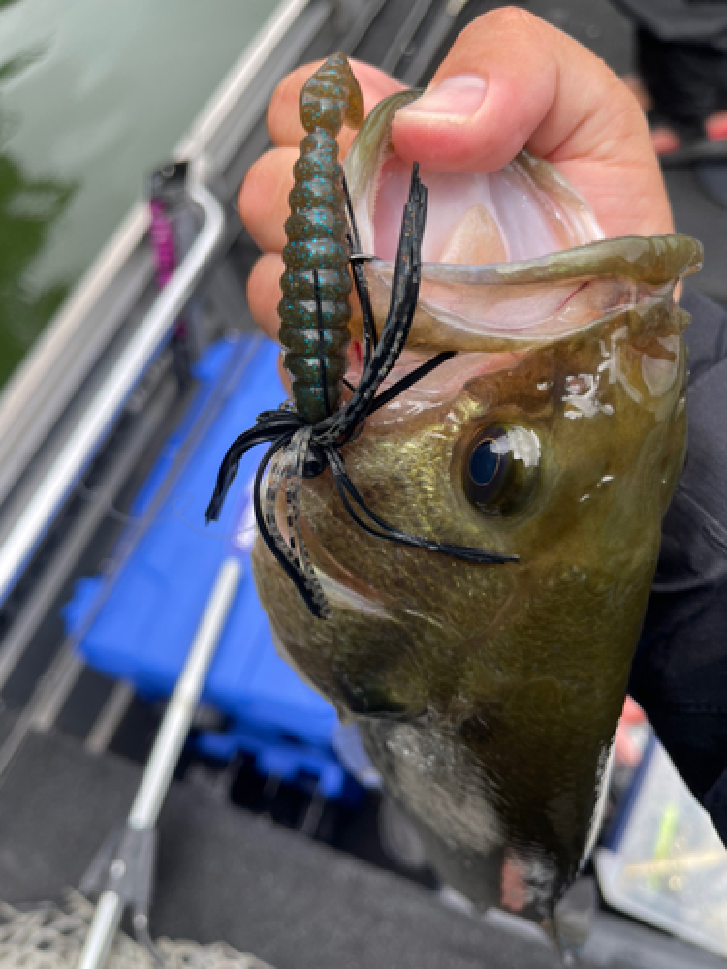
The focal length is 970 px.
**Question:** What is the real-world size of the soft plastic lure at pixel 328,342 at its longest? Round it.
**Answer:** About 0.11 m.

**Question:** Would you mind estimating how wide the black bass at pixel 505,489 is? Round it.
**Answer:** About 0.09 m.

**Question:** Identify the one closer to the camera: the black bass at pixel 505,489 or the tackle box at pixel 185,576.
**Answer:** The black bass.

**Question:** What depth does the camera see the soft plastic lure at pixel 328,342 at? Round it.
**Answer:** About 0.20 m.

